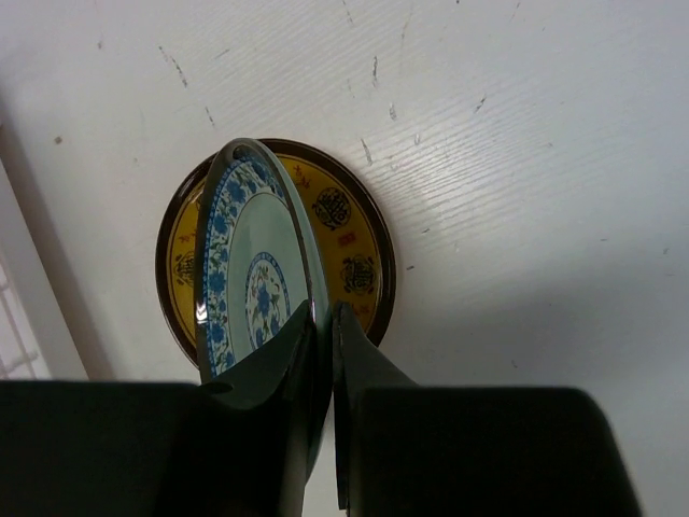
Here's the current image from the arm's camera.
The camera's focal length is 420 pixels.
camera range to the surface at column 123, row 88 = 28.0 centimetres.
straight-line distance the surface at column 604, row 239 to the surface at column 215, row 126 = 22.6 centimetres.
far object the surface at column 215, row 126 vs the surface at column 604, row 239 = The surface at column 215, row 126.
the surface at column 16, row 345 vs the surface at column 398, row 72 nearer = The surface at column 398, row 72.
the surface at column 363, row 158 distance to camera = 23.5 centimetres.
